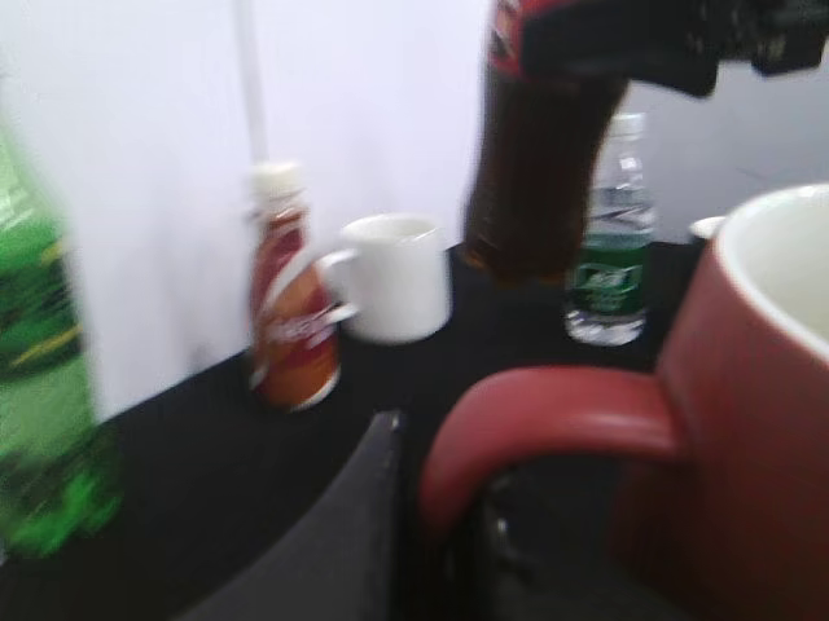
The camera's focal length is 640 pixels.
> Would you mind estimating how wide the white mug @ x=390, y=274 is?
9.5 centimetres.
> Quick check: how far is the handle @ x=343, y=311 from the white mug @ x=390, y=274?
5.0 centimetres.
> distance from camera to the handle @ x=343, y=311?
51.7 centimetres.
